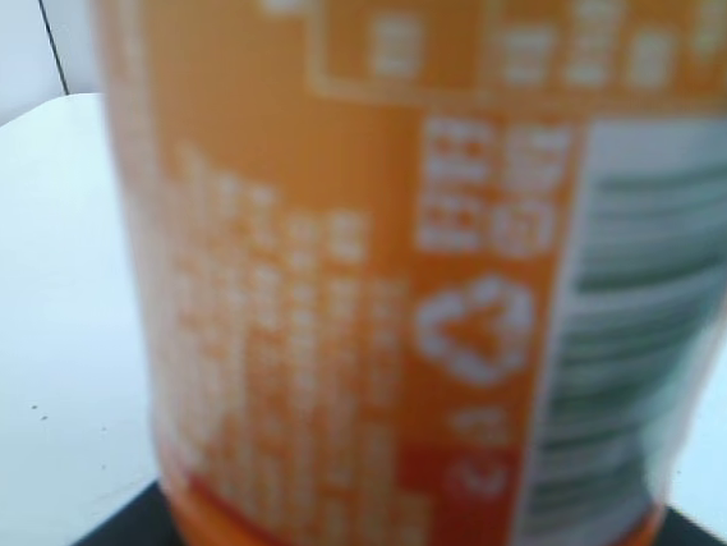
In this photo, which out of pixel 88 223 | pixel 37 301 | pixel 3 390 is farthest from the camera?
pixel 88 223

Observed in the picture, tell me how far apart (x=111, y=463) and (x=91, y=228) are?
0.196 meters

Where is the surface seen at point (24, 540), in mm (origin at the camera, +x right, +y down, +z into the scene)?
(-101, 80, 192)

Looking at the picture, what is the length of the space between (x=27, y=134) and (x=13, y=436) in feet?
1.224

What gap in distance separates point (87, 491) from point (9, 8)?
1.721ft

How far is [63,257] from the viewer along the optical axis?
343 mm

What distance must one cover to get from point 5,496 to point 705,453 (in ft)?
0.746

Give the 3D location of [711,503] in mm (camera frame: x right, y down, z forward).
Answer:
(105, 69, 190)

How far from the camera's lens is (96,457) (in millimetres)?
217

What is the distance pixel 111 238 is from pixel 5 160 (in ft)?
0.603

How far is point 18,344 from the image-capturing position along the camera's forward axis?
27.7 cm

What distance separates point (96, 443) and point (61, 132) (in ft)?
1.263

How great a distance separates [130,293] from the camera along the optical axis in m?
0.304

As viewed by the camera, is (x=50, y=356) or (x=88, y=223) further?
(x=88, y=223)

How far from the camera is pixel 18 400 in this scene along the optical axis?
0.807 ft

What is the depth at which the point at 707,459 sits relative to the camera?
20.4cm

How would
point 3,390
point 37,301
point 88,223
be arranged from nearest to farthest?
1. point 3,390
2. point 37,301
3. point 88,223

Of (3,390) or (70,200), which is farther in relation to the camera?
(70,200)

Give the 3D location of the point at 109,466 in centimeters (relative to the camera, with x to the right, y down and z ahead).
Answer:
(-8.4, 6.4, 21.3)

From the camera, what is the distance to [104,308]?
0.970 feet

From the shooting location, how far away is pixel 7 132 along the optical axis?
1.748ft

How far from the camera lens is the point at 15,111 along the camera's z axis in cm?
58.6
